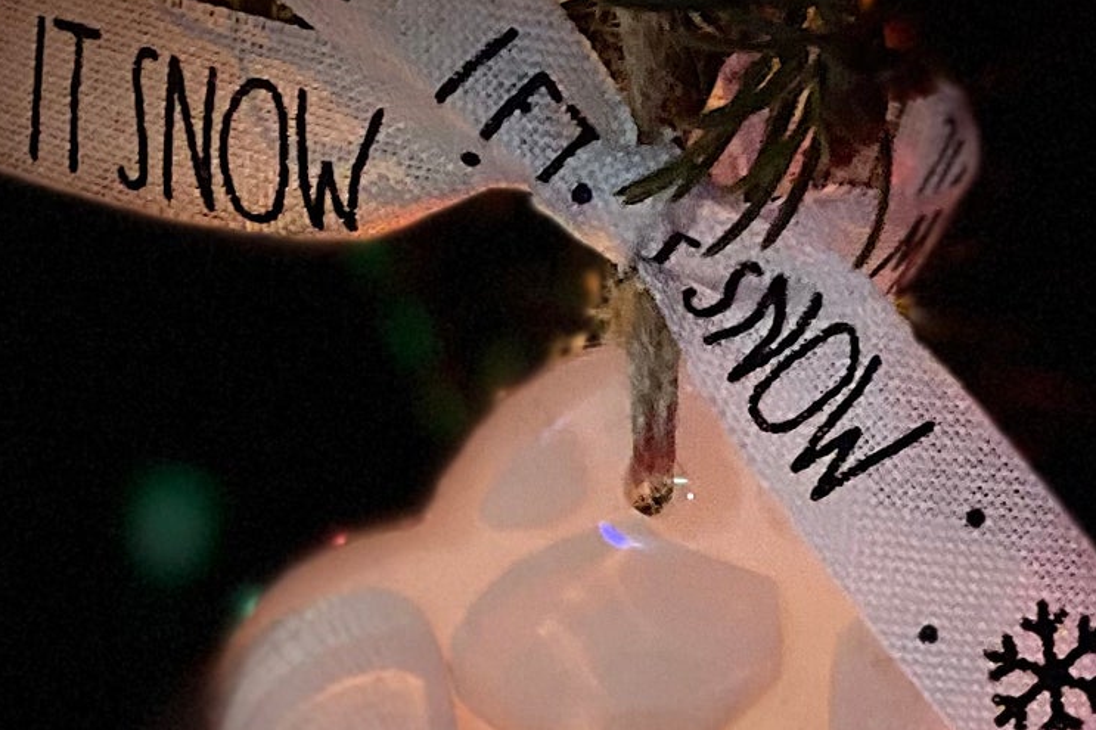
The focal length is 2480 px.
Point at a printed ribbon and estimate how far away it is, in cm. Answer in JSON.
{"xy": [555, 127], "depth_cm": 18.3}
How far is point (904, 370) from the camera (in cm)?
18.2
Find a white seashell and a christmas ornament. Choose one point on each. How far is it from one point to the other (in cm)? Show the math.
White seashell: at (618, 652), depth ≈ 19.5 cm
Christmas ornament: at (570, 667), depth ≈ 19.6 cm
Offset across the image ≈ 0.4 cm
Depth offset = 19.6 − 19.5 = 0.1 cm
Distance = √(offset across the image² + depth offset²) = √(0.4² + 0.1²) = 0.4 cm
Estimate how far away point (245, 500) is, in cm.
22.9
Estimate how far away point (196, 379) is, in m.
0.227
